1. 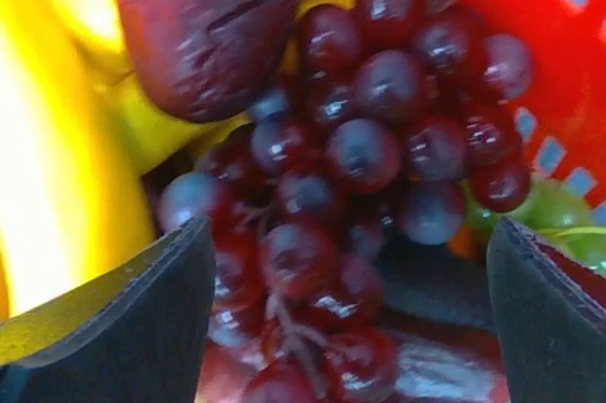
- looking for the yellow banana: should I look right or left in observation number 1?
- left
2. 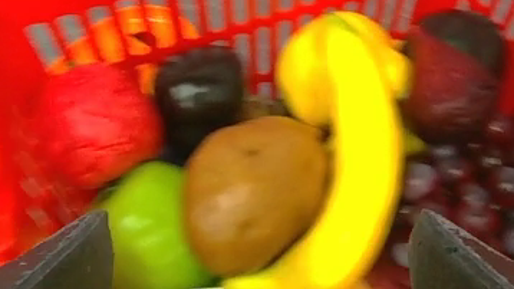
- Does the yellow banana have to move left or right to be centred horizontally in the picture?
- left
